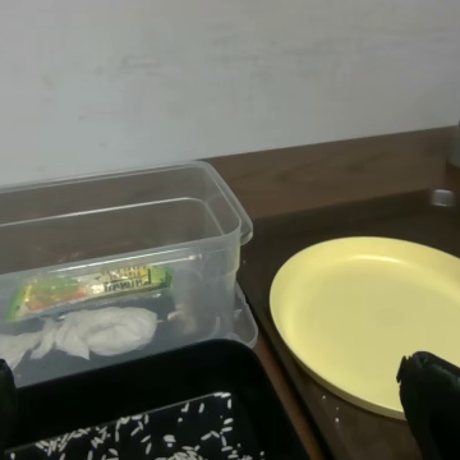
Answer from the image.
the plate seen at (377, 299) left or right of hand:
right
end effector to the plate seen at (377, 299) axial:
212 mm
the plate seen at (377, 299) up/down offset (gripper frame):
down: 130 mm
